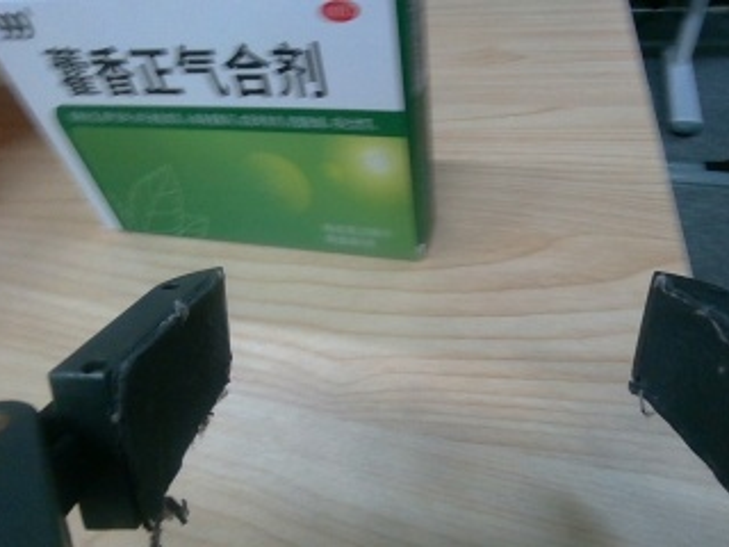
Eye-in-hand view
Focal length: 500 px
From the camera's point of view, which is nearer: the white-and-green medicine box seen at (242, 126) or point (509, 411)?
point (509, 411)
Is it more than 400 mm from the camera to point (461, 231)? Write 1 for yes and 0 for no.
0
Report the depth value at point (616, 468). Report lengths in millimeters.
119
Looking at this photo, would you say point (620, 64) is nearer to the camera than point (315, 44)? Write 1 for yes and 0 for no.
0
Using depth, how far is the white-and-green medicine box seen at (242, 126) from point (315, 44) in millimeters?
39
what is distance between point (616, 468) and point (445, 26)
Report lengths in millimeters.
327
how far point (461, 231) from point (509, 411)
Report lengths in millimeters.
78
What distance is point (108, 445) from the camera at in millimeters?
64
